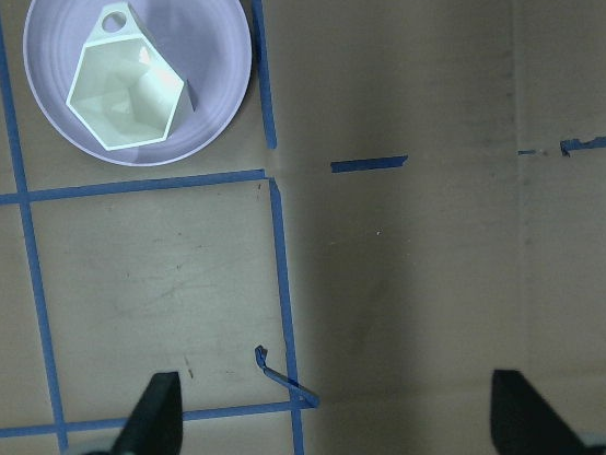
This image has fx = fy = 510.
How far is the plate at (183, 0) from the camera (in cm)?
45.2
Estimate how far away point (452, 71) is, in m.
0.482
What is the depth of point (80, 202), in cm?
49.0
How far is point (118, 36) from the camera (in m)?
0.380
